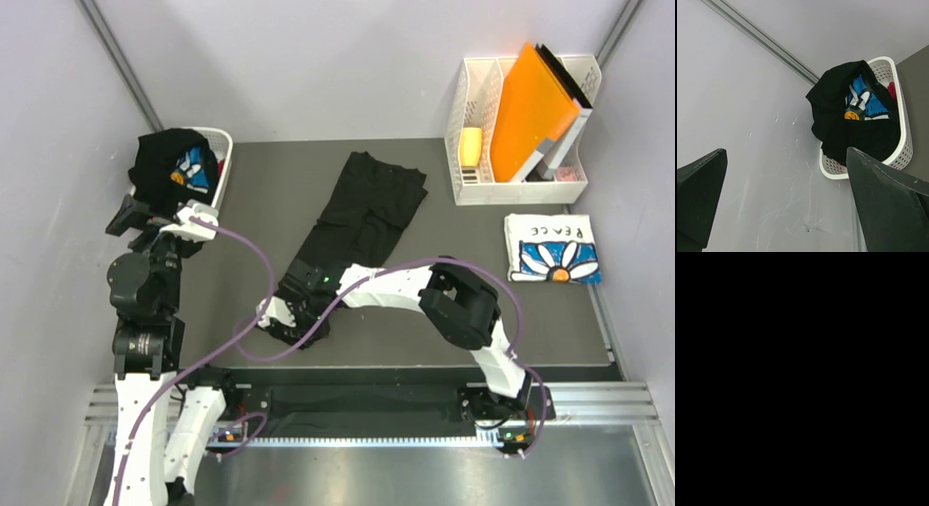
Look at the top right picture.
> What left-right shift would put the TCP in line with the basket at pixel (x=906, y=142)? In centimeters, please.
25.3 centimeters right
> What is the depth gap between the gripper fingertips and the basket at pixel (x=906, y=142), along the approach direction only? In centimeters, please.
about 17.0 centimeters
